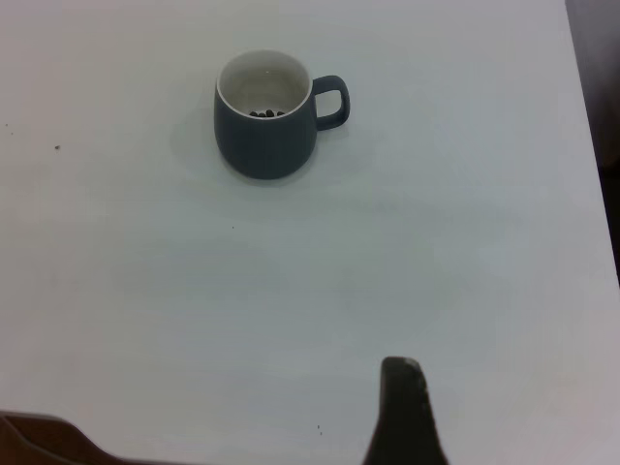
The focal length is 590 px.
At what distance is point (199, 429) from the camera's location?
44.4cm

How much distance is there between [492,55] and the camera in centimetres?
63.4

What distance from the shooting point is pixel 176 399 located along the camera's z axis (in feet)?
1.487

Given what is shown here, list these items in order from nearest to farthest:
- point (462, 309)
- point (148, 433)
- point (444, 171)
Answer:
point (148, 433) < point (462, 309) < point (444, 171)

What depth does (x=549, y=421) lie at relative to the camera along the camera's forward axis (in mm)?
456

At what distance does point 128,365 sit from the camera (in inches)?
18.28

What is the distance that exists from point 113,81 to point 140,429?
1.130 ft

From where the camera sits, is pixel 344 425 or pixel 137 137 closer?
pixel 344 425

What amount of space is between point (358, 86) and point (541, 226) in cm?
22.6

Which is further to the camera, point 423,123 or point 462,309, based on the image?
point 423,123

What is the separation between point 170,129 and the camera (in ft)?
1.880

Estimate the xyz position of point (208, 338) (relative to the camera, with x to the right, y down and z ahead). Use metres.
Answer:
(-0.078, 0.082, 0.477)

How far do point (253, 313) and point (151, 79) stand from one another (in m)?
0.273

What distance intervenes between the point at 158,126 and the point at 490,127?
32.7 centimetres

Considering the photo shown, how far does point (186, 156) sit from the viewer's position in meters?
0.559

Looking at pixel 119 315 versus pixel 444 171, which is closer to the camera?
pixel 119 315

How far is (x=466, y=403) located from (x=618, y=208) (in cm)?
57.1

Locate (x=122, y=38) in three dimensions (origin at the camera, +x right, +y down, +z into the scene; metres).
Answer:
(-0.191, -0.209, 0.624)

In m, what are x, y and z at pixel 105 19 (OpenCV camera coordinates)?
(-0.213, -0.233, 0.635)

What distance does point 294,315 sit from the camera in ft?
1.603

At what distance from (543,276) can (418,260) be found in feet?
0.354

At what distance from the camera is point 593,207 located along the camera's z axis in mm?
549

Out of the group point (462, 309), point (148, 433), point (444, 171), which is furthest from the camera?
point (444, 171)
